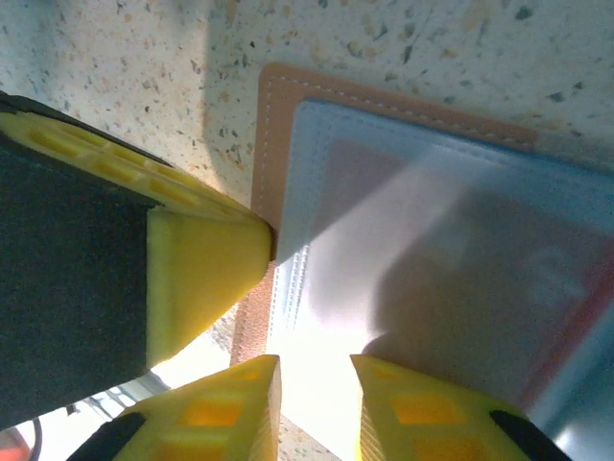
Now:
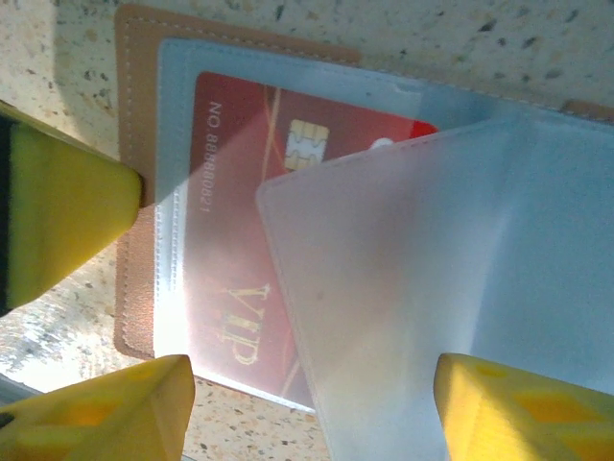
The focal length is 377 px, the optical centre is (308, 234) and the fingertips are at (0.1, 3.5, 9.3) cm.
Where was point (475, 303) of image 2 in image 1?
out of view
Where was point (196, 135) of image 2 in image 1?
[321, 201]
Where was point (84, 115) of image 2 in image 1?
[219, 169]
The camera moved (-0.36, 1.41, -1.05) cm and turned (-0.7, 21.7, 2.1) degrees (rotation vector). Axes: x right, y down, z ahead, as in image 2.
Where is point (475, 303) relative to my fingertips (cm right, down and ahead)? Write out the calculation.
Match in image 1: out of view, so can't triangulate
Depth by eye ≈ 9.2 cm
Right of the camera = (x - centre x) × depth / focal length = (475 - 308) × 9.2 / 377 = 4.1 cm
Down from the camera = (y - centre y) × depth / focal length = (303 - 234) × 9.2 / 377 = 1.7 cm
From the fingertips = (right, down, depth) - fingertips = (4.1, 1.7, 9.2) - (0.1, 3.5, 9.3) = (4.0, -1.8, -0.1) cm
Between the fingers? maybe
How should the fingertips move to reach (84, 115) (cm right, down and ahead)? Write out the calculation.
Match in image 1: (219, 169)
Lens distortion: small
Without the rotation = (219, 169) rotated by (0.7, -21.7, -2.1) degrees = (41, 158)
Shift in x = 41 - 84 = -43 px
Pixels from centre = 41 - 308 = -267 px
Depth = (focal length × move right - pixels from centre × move ahead) / shift = (377 × (-0.36) - (-267) × (-1.05)) / (-43) = (-135.72 - 280.35) / (-43) = -416.07 / (-43) = 9.7 cm
Right of the camera = (x - centre x) × depth / focal length = (84 - 308) × 9.7 / 377 = -5.8 cm
Down from the camera = (y - centre y) × depth / focal length = (115 - 234) × 9.7 / 377 = -3.1 cm
From the fingertips = (right, down, depth) - fingertips = (-5.8, -3.1, 9.7) - (0.1, 3.5, 9.3) = (-5.9, -6.6, 0.4) cm
Between the fingers? no
